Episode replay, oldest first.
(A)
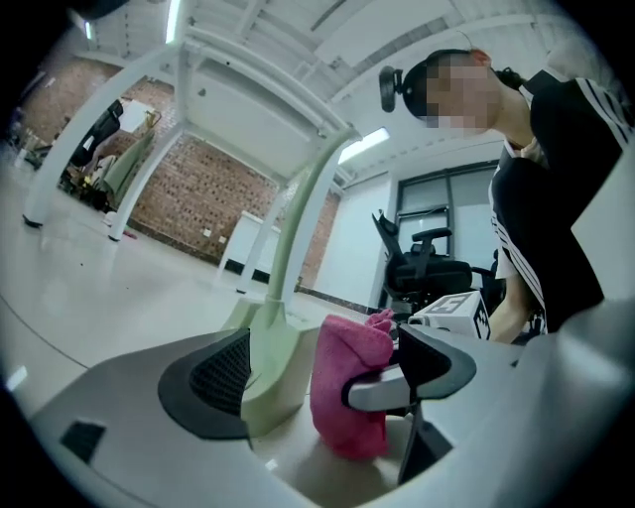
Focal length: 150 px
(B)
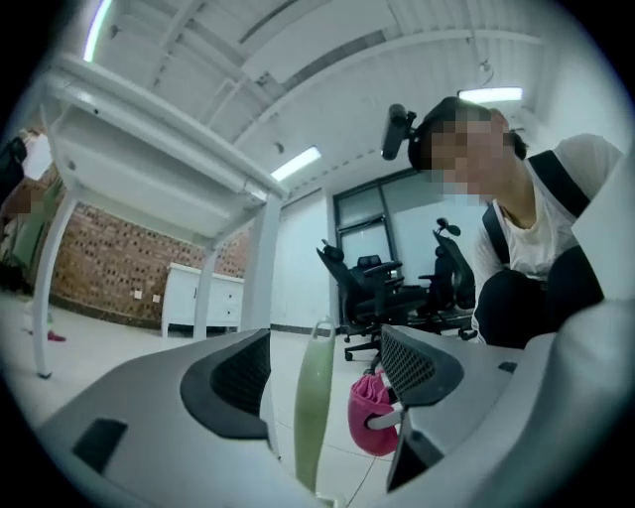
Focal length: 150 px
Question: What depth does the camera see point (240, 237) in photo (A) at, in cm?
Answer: 178.3cm

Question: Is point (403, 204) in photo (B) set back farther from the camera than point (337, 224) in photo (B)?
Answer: No

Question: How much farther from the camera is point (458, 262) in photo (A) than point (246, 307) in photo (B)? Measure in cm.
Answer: 35.1cm

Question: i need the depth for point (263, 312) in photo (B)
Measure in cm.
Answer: 30.4cm

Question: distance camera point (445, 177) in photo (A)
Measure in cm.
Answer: 199.1cm

